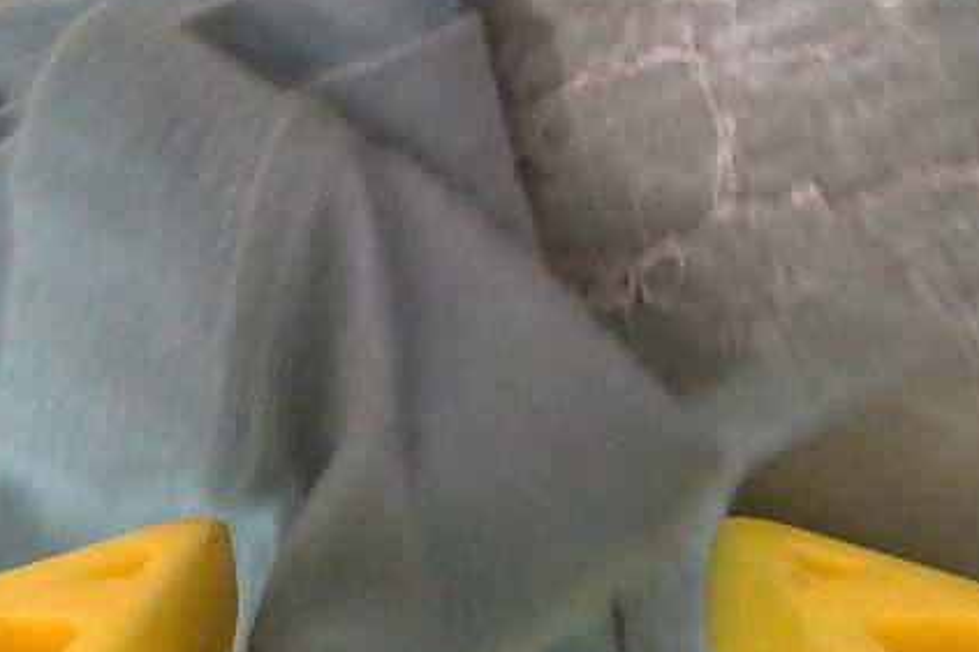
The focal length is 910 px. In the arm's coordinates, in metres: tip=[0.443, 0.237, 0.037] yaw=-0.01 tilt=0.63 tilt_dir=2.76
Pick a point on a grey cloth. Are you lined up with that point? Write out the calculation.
Grey cloth: at (91, 264)
Spot straight below the gripper: (471, 561)
Gap right in the image ≈ -0.044 m
Gap up in the image ≈ 0.028 m
Image right, in the arm's axes = (cos(yaw), sin(yaw)) = (cos(-0.01), sin(-0.01)) = (1.000, -0.010)
Image up, in the arm's axes = (-sin(yaw), cos(yaw)) = (0.010, 1.000)
Move = gap right × image right + gap up × image up = -0.044 × (1.000, -0.010) + 0.028 × (0.010, 1.000) = (-0.044, 0.028) m
Goal = tip + move = (0.443, 0.237) + (-0.044, 0.028) = (0.399, 0.265) m
Distance to move = √((-0.044)² + 0.028²) = 0.052 m
Lined up (within 0.02 m)? 0.052 ≥ 0.02, so no
